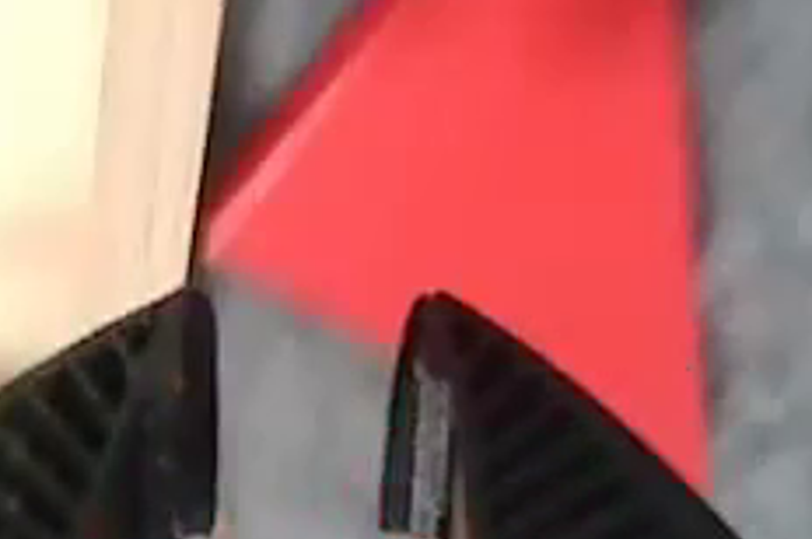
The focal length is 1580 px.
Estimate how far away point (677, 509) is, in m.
0.101
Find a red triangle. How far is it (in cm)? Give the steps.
Pixel: (484, 141)
Opposite edges: (290, 100), (688, 84)
Apparent size = √((688 − 290)² + (100 − 84)²) = 398 px
Real size ≈ 4.1 cm
Distance from the camera = focal length × real size / apparent size = 1580 × 4.1 / 398 = 16.3 cm
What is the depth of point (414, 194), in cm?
17.2
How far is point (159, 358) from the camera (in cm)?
11.6
